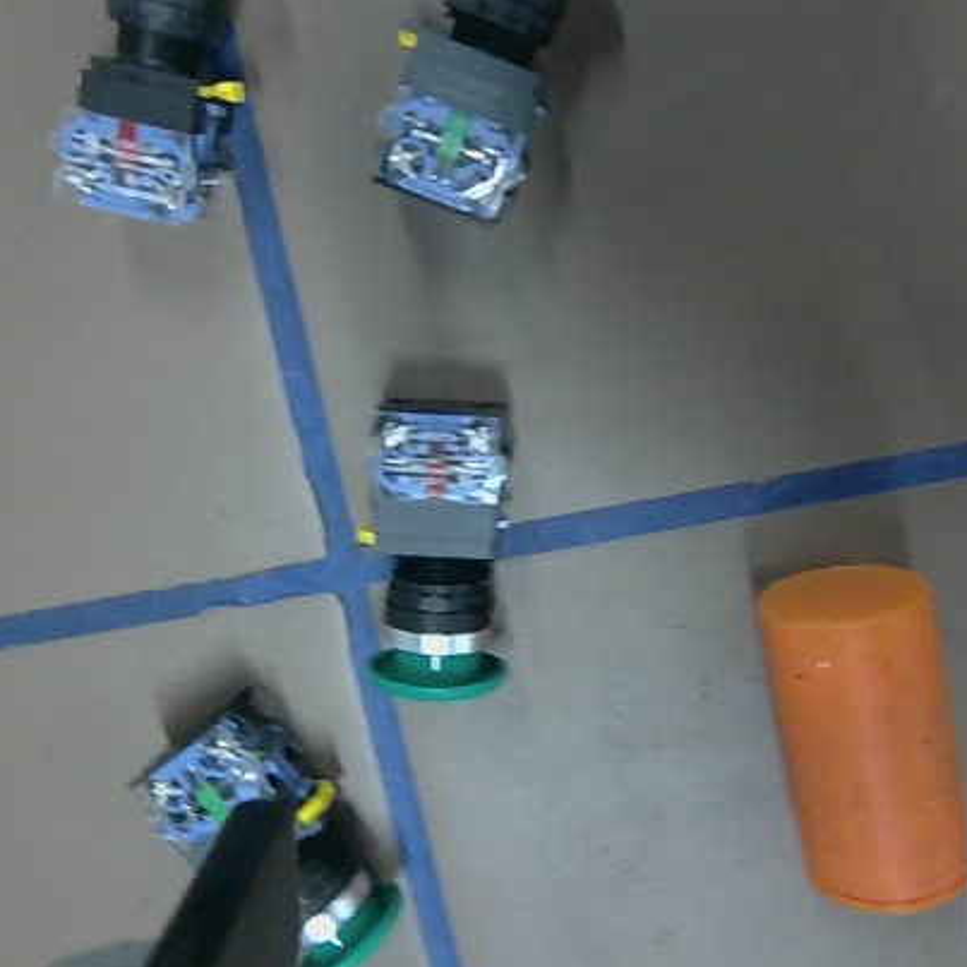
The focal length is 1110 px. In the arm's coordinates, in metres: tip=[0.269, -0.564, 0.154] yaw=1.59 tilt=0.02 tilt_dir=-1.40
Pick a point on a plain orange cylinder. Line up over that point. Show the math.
Plain orange cylinder: at (850, 632)
Where the gripper would land: (600, 555)
Error right in the picture ≈ 0.062 m
Error up in the picture ≈ -0.011 m
Picture right, in the arm's axes = (cos(yaw), sin(yaw)) = (cos(1.59), sin(1.59)) = (-0.019, 1.000)
Picture up, in the arm's axes = (-sin(yaw), cos(yaw)) = (-1.000, -0.019)
Move = error right × picture right + error up × picture up = 0.062 × (-0.019, 1.000) + (-0.011) × (-1.000, -0.019) = (0.010, 0.062) m
New position = tip + move = (0.269, -0.564) + (0.010, 0.062) = (0.279, -0.502) m
Length of the move = √(0.010² + 0.062²) = 0.063 m
Already lined up (within 0.02 m)? 0.063 ≥ 0.02, so no
